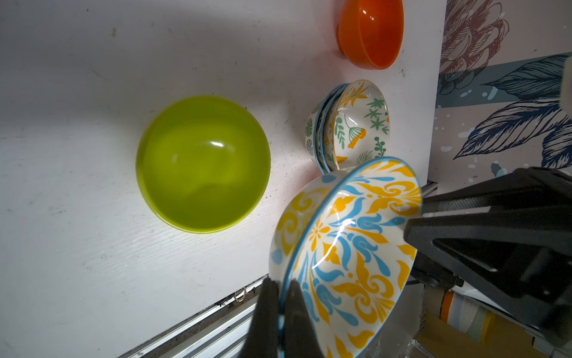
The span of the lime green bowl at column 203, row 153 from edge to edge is 11.0 centimetres.
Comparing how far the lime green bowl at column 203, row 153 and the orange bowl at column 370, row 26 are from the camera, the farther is the orange bowl.
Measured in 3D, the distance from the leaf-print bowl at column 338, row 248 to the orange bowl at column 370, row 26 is 32.0 centimetres.
